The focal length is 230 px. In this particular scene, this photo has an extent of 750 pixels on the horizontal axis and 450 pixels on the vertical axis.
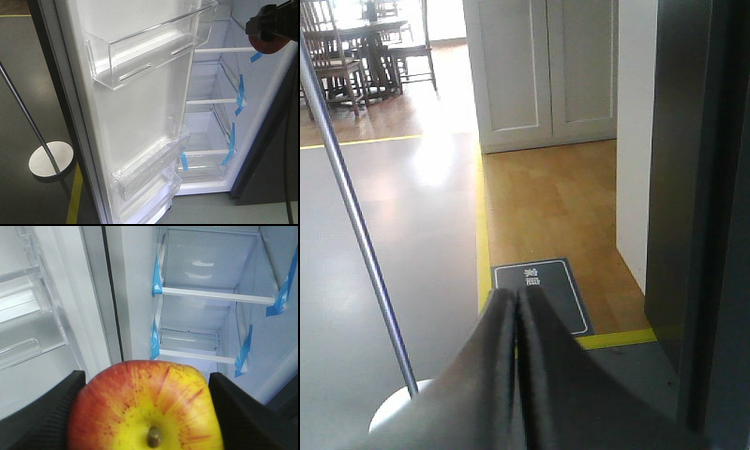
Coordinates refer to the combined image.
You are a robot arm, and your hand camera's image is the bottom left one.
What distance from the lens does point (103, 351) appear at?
1.185 feet

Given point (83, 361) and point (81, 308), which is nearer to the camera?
point (81, 308)

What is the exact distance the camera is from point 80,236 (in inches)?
8.94

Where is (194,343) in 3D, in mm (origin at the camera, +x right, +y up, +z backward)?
(231, -61, -1145)

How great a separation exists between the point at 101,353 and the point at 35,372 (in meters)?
0.10

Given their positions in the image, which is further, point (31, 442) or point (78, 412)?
point (78, 412)

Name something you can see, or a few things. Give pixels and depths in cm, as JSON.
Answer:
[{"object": "apple", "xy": [146, 408], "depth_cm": 9.0}]

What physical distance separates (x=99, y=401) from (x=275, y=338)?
0.56 metres

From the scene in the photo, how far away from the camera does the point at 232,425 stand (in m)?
0.09

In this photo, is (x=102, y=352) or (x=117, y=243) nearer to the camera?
(x=117, y=243)

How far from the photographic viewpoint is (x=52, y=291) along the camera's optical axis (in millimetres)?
227

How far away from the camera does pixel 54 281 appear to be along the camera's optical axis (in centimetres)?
21.7

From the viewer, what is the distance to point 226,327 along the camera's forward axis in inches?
39.14

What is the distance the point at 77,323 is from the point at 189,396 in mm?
209

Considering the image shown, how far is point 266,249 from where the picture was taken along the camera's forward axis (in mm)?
690

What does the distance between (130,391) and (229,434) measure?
0.134 feet

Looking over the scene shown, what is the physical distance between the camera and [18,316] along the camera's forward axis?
235mm

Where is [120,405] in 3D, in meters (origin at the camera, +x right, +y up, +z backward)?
(-0.011, -0.029, -0.089)
